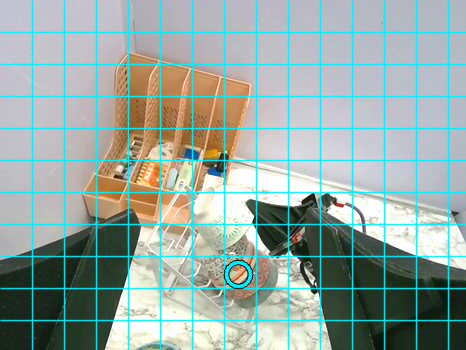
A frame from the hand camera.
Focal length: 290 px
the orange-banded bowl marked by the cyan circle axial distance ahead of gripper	11.9 centimetres
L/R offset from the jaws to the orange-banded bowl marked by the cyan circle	1.3 centimetres to the right
